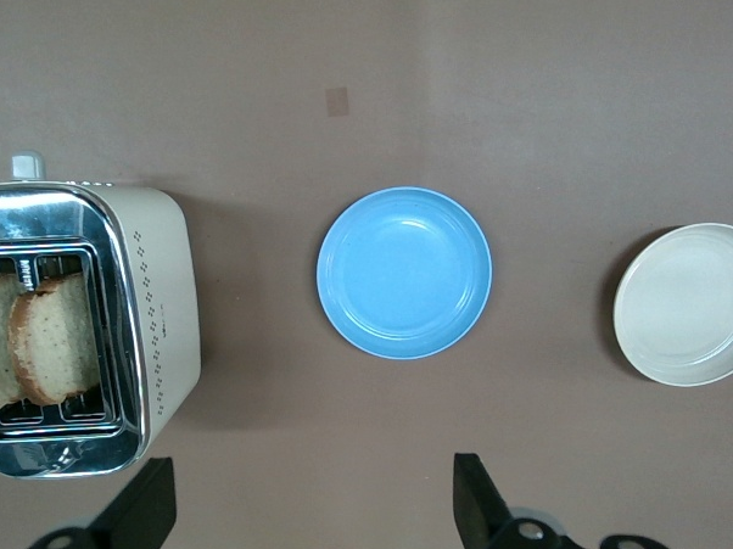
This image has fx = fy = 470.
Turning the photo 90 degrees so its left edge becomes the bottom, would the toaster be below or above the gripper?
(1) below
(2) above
1
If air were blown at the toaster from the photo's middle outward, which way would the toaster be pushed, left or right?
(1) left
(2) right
1
